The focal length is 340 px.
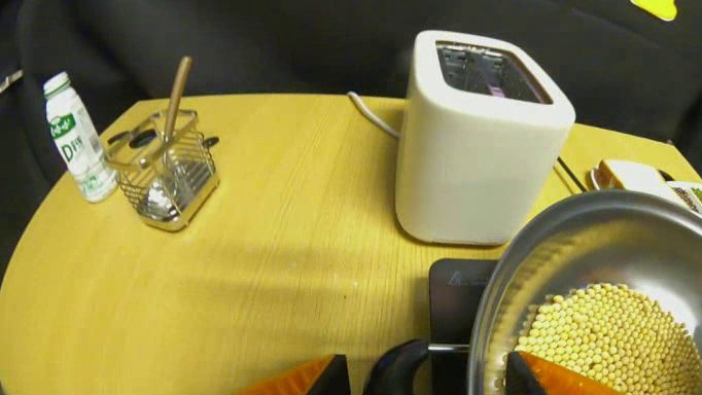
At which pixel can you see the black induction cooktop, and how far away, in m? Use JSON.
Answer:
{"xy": [457, 297], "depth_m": 0.217}

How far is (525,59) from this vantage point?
274mm

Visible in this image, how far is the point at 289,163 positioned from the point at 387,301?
0.229 metres

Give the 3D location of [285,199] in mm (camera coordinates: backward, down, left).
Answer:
(-359, 1, 72)

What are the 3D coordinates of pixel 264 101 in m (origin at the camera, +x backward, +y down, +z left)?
(-0.535, -0.183, 0.156)

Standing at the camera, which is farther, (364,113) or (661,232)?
(364,113)

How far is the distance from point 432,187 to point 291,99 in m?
0.376

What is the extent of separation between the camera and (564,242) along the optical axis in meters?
0.192

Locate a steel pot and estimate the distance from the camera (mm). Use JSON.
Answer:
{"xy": [655, 246], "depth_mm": 183}

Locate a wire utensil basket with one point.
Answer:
(170, 169)

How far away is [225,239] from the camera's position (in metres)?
0.318

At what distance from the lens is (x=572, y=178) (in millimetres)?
355

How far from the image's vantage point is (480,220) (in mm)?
267

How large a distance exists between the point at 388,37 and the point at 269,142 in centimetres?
31.2

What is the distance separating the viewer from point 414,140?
9.34 inches

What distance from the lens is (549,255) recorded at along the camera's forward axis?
0.625 feet

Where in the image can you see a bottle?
(76, 138)

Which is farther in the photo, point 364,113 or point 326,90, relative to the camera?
point 326,90

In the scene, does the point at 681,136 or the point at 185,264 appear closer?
the point at 185,264

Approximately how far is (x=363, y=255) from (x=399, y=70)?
446mm

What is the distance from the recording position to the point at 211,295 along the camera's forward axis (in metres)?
0.269

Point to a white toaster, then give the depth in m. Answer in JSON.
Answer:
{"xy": [480, 143], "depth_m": 0.209}
